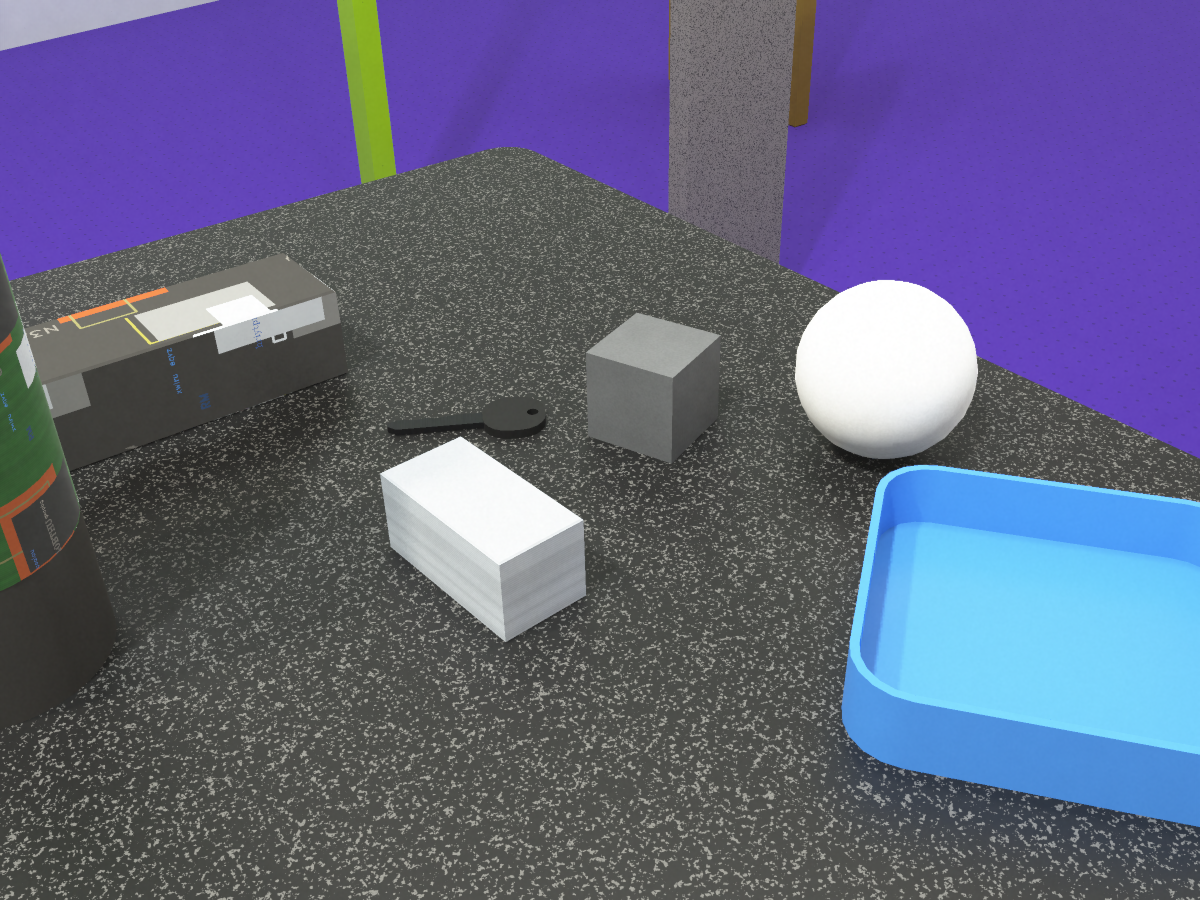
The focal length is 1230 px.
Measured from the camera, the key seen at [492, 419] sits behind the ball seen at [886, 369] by 5 centimeters.
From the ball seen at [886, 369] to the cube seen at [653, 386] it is 7 centimeters.
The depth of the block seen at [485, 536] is 32 centimeters.
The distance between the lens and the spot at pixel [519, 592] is 33 centimeters.
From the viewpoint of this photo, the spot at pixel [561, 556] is 33 centimeters away.
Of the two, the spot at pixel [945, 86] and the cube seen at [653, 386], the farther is the spot at pixel [945, 86].
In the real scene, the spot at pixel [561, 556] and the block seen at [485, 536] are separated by 2 centimeters, point to point.
